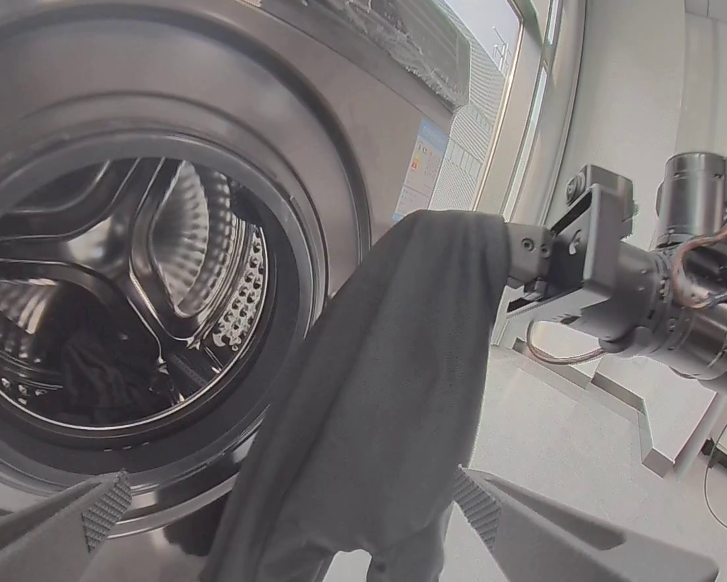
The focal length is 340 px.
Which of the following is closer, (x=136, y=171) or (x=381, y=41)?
(x=381, y=41)

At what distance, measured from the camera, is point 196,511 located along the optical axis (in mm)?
317

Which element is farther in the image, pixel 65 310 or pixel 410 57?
pixel 65 310

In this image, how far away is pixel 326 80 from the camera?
238mm

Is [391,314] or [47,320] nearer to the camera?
[391,314]

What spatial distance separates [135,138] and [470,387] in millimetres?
237

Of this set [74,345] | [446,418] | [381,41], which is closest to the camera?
[446,418]

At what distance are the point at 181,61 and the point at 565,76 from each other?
2470 mm

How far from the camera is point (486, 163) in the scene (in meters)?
1.934

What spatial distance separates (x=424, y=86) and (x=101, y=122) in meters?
0.290

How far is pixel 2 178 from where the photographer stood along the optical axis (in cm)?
11.1

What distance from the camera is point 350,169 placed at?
29.5cm

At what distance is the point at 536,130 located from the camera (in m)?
1.918

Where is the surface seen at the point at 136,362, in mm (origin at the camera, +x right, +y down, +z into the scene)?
(-311, 100, 401)

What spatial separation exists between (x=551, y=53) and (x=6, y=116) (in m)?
2.566

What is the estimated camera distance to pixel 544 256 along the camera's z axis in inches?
7.06

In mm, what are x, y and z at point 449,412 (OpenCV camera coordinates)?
(49, 66, 184)

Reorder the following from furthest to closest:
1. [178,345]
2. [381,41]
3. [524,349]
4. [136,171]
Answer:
1. [524,349]
2. [178,345]
3. [136,171]
4. [381,41]

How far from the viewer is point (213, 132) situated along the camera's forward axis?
19.9cm

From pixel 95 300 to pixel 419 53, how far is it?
517mm

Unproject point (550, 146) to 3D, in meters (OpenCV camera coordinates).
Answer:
(1.161, -0.860, 1.932)

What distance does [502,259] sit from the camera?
0.180 meters

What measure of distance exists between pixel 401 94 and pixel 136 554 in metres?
0.568
